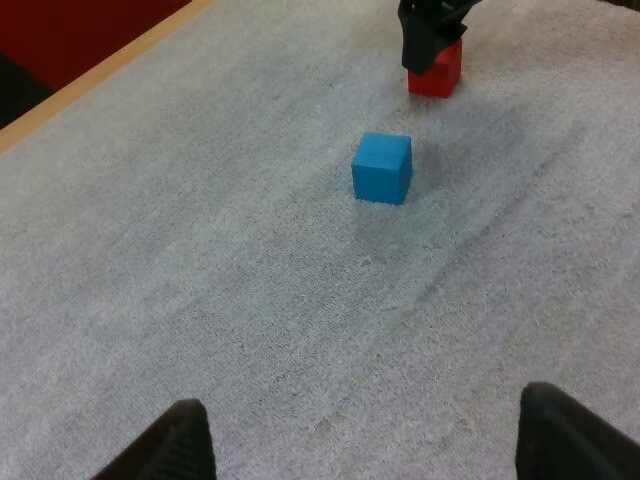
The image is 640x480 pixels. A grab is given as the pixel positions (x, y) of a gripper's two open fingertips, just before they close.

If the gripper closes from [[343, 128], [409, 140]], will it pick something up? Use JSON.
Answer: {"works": false, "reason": "misses"}

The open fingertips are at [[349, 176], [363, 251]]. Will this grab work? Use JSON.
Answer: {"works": false, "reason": "slips"}

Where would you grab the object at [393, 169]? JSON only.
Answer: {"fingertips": [[349, 171], [421, 183]]}

